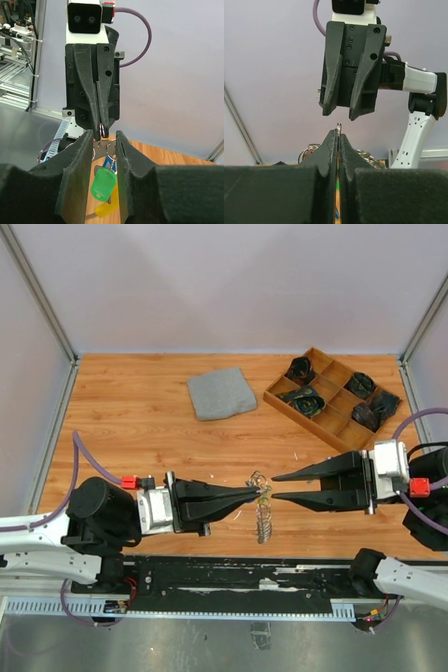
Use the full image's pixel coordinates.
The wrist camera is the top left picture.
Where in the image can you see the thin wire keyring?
(102, 130)

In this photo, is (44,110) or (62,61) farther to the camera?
(44,110)

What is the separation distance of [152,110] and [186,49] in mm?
316

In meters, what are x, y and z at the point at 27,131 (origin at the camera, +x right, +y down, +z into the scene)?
(-0.354, 0.083, 0.761)

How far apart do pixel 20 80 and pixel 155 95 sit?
0.78 m

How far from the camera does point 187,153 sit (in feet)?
3.37

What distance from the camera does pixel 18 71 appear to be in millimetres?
1136

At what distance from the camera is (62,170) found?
0.229 feet

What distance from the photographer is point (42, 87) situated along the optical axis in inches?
33.74

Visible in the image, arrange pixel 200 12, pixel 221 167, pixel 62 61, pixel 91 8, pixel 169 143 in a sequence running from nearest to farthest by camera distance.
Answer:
pixel 221 167, pixel 91 8, pixel 200 12, pixel 62 61, pixel 169 143

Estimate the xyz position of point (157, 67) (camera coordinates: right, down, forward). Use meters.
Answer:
(0.199, -0.193, 0.784)

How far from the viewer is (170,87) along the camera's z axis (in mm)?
831

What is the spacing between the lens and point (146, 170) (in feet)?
0.23

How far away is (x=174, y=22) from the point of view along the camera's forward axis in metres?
0.69

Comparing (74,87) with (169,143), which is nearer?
(74,87)

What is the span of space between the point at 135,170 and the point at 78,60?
6.73 inches

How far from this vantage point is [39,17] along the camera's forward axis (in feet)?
2.24

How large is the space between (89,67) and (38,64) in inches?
26.12
